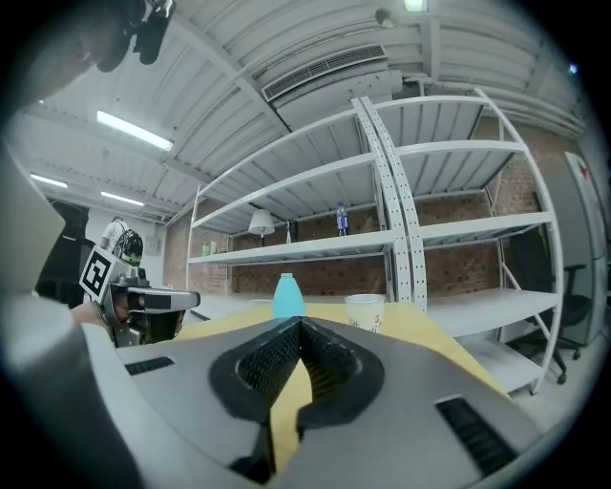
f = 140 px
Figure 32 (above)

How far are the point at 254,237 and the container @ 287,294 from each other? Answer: The distance is about 1.65 metres.
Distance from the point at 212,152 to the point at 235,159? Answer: Straight line: 0.43 metres.
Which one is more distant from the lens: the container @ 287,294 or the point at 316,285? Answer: It would be the point at 316,285.
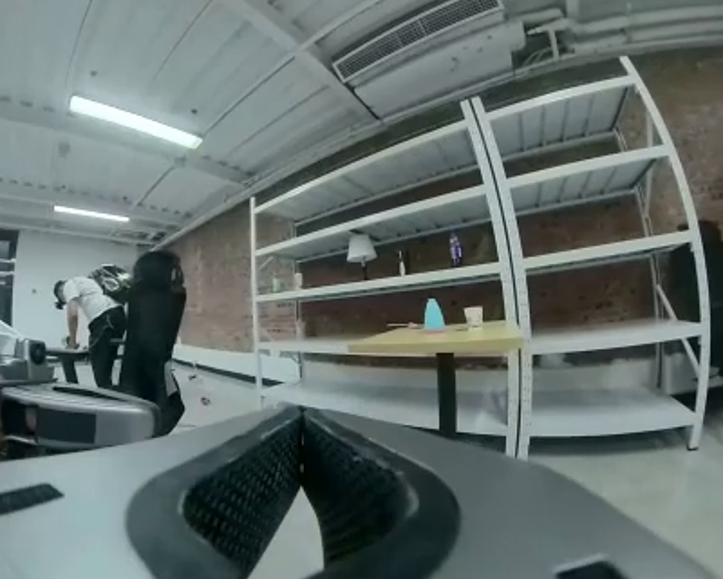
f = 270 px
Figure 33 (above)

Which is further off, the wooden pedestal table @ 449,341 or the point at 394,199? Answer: I think the point at 394,199.
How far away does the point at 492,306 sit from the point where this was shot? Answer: Depth: 1.97 metres.
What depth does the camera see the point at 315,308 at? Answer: It's 2.78 metres away.
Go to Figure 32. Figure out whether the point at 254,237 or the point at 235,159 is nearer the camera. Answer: the point at 254,237
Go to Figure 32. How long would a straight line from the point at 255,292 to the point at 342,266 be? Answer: It comes to 1.11 metres.
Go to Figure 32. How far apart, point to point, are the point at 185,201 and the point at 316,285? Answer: Looks like 4.34 metres.
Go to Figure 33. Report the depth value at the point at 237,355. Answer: That's 3.36 metres.
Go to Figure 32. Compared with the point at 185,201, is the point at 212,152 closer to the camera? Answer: Yes
